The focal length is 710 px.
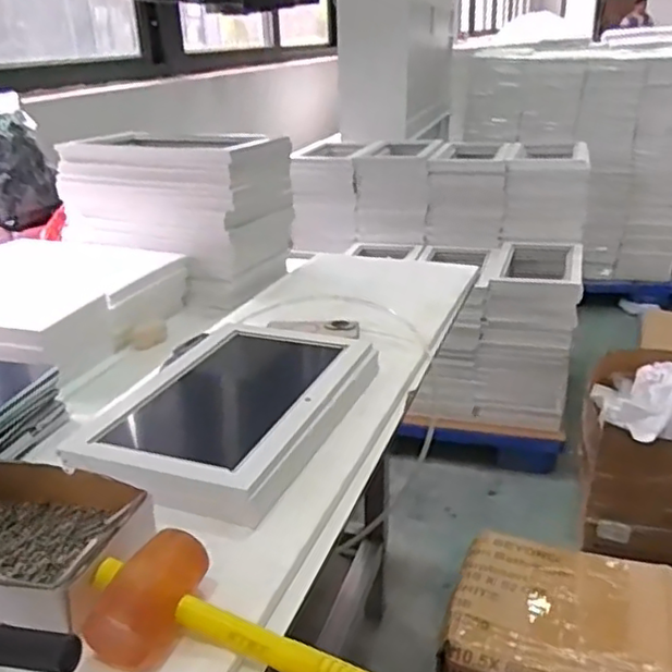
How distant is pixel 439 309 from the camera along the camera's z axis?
152.9cm

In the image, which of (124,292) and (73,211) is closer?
(124,292)

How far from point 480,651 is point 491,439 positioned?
1471mm

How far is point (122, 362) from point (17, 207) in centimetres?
66.8

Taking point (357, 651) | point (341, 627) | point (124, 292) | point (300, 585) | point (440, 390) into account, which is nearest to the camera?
point (300, 585)

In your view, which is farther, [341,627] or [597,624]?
[341,627]

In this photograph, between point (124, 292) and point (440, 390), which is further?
point (440, 390)

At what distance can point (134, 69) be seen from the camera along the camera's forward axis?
98.95 inches

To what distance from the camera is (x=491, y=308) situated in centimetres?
218.8

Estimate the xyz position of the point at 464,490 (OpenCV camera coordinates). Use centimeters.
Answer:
(38.8, 46.9, 213.5)

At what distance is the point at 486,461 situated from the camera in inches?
90.24

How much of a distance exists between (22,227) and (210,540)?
123.1cm

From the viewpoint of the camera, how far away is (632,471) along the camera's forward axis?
1.75 meters

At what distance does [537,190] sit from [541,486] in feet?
3.21

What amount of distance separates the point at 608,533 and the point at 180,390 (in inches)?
49.31

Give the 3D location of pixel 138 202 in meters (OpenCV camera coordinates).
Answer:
(-0.423, -0.285, 1.543)

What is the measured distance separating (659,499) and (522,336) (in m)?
0.64

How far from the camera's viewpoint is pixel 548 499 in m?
2.15

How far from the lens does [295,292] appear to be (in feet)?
4.84

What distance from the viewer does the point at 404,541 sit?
6.808 feet

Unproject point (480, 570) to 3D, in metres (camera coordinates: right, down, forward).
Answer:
(0.201, 0.325, 0.973)

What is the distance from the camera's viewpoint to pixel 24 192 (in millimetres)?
1688

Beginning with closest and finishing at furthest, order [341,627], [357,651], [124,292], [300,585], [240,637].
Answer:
[240,637] < [300,585] < [124,292] < [341,627] < [357,651]
